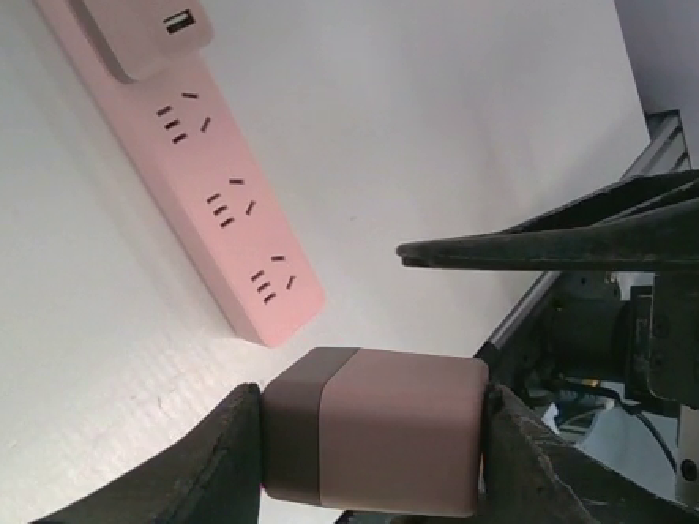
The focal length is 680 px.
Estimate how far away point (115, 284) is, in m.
0.30
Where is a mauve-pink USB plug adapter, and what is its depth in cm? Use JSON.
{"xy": [412, 439], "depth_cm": 13.1}
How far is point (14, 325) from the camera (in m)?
0.28
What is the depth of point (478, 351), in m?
0.49
